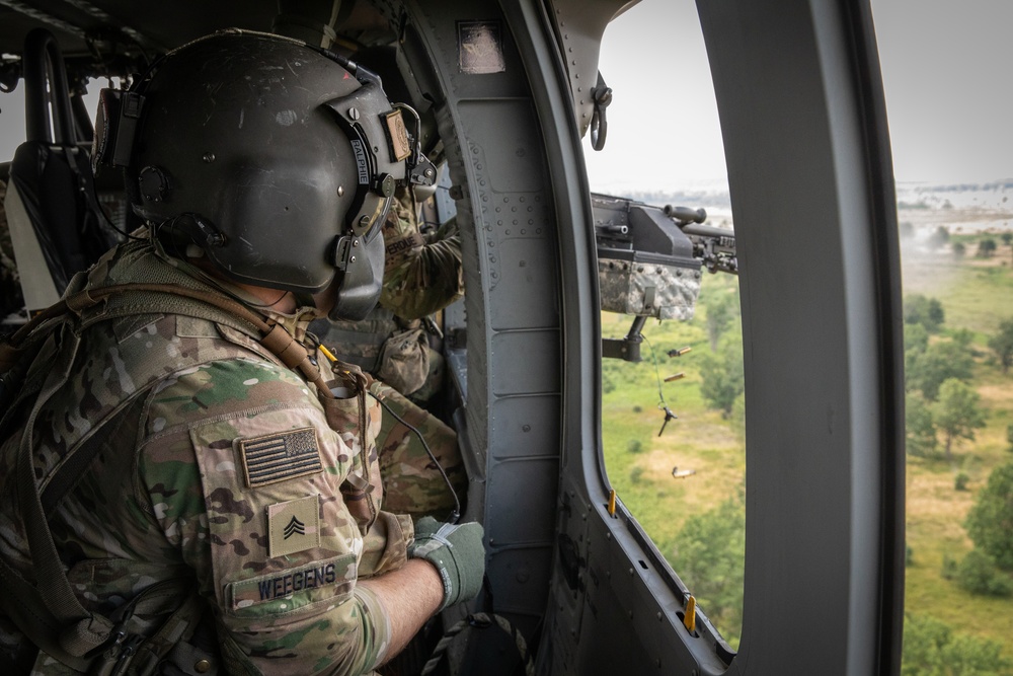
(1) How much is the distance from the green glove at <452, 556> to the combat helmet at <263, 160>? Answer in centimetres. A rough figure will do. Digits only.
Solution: 46
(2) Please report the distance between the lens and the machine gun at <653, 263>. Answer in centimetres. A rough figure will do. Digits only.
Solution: 148
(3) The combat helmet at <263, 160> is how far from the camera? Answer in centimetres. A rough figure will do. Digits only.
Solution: 89
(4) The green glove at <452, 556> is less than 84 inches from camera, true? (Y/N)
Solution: Y
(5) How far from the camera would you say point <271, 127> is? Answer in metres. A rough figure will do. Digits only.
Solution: 0.89
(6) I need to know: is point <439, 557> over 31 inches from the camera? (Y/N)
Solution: Y
